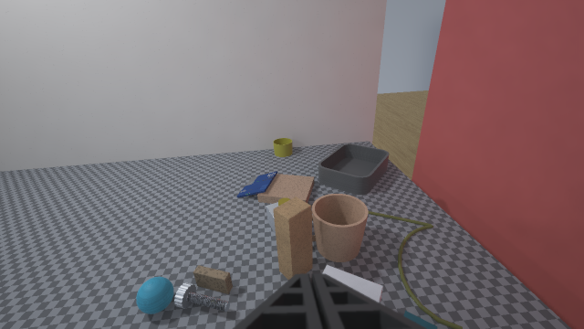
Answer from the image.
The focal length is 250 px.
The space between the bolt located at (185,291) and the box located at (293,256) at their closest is 8.2 cm.
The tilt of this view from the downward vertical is 64°.
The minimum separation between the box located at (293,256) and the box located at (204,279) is 6.9 cm.
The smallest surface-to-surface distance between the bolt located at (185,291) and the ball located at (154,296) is 0.7 cm.
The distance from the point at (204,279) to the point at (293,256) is 12.7 cm.
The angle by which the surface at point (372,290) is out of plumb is 90°.
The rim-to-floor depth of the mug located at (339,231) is 7.3 cm.
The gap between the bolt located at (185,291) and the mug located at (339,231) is 13.3 cm.
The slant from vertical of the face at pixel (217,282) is 1°.
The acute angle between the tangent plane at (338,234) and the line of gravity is 4°.
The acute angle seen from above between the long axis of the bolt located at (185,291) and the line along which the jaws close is 18°.
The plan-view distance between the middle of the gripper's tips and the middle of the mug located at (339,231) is 24.9 cm.
